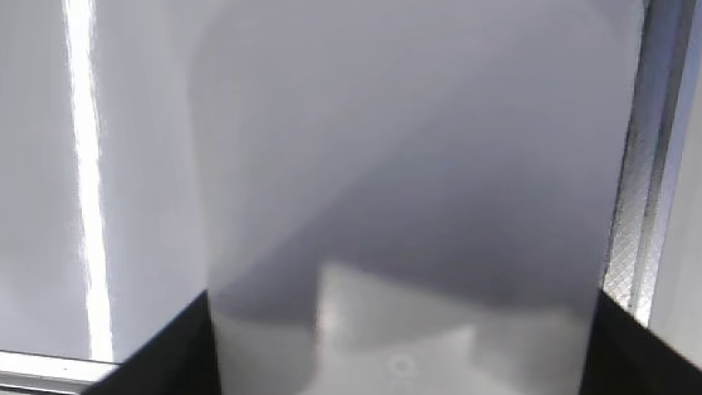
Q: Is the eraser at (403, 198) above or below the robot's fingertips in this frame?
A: above
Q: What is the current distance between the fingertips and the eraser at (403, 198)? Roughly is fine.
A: roughly 3cm
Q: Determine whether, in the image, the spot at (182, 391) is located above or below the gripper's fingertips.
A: below
